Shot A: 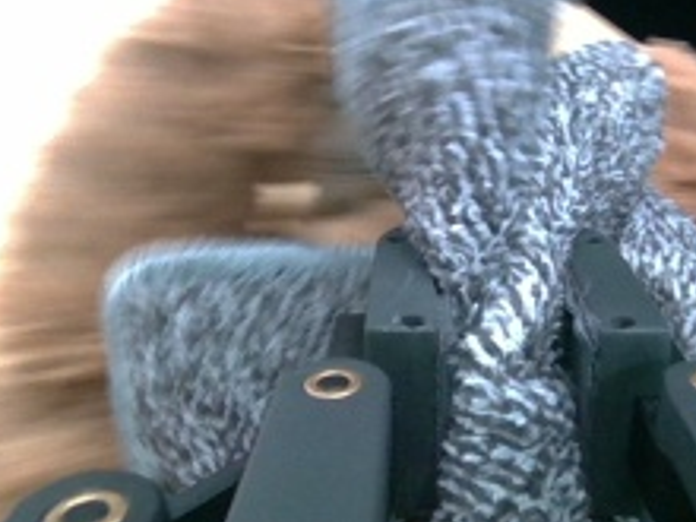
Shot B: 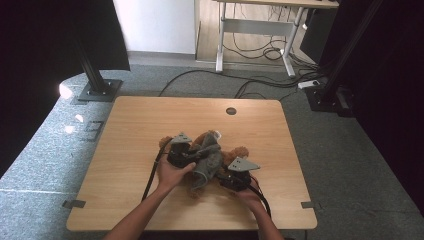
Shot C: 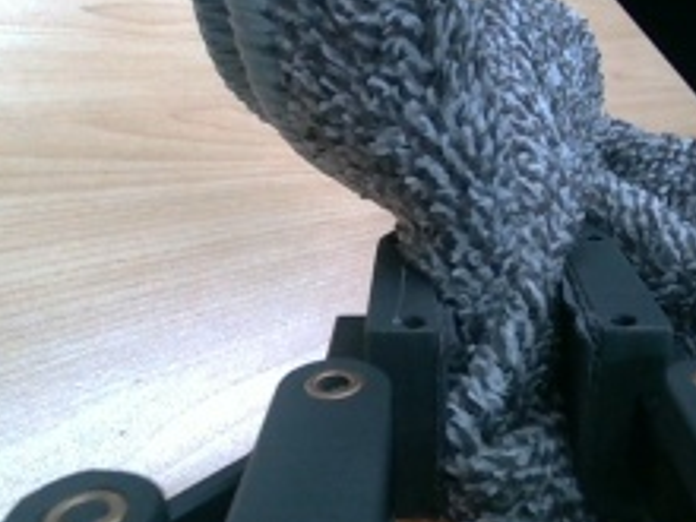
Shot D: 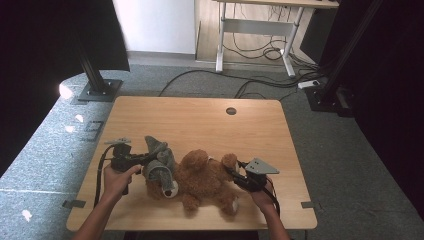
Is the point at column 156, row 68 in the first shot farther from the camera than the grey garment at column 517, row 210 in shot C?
yes
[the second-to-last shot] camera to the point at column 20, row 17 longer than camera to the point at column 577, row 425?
yes
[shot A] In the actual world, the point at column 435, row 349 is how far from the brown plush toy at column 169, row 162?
9.0 cm
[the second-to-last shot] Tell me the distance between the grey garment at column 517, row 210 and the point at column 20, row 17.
23.2 cm
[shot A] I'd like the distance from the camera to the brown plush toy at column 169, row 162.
15.0 cm
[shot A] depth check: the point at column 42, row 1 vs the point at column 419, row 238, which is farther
the point at column 42, row 1
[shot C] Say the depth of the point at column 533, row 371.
8.8 cm
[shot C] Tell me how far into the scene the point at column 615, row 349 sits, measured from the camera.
7.7 cm
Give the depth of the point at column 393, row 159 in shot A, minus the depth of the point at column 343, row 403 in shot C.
2.1 cm
